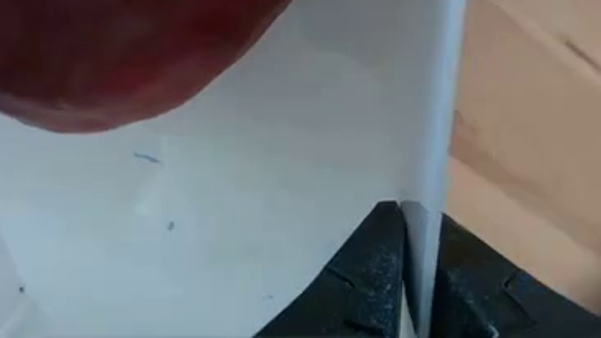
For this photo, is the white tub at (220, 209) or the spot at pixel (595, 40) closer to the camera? The closer one is the spot at pixel (595, 40).
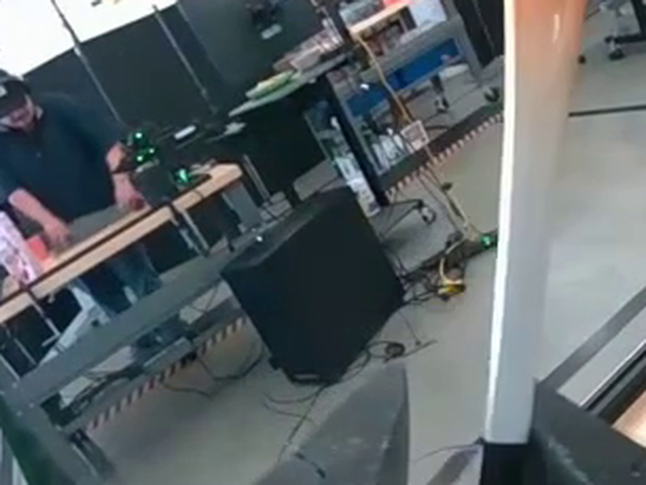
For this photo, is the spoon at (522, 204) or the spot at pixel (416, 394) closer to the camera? The closer one is the spoon at (522, 204).
